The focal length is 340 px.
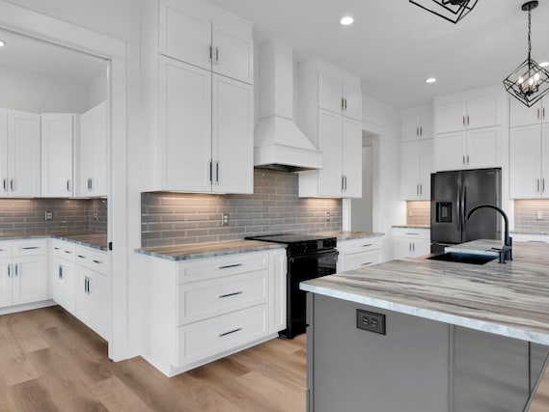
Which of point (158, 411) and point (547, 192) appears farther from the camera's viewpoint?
point (547, 192)

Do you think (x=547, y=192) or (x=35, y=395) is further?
(x=547, y=192)

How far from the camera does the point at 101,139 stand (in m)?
3.71

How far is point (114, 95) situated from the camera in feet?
8.57

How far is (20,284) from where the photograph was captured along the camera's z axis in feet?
12.6

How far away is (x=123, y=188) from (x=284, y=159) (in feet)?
4.92

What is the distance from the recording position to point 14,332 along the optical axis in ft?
10.6

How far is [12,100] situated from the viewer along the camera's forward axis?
158 inches

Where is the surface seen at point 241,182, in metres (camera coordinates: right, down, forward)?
(-0.31, -0.21, 3.14)

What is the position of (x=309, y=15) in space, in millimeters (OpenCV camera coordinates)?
(311, -1705, 3050)

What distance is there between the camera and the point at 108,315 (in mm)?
2692

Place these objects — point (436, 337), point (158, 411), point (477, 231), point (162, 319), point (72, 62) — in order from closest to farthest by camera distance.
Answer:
point (436, 337), point (158, 411), point (162, 319), point (72, 62), point (477, 231)

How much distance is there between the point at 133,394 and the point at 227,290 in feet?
2.98

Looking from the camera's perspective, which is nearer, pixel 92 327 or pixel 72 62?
pixel 92 327

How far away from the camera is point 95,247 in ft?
9.66

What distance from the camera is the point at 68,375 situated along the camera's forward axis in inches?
94.9

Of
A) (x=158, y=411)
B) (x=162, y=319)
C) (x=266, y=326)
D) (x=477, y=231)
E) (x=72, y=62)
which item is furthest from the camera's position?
(x=477, y=231)

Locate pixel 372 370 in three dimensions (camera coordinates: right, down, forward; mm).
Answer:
(373, 626, 1294)

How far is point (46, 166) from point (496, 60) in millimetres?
5496

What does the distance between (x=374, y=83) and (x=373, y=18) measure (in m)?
1.71

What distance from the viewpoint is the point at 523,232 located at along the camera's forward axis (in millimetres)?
4462

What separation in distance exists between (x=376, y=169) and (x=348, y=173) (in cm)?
149

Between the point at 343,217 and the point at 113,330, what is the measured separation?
3.28m
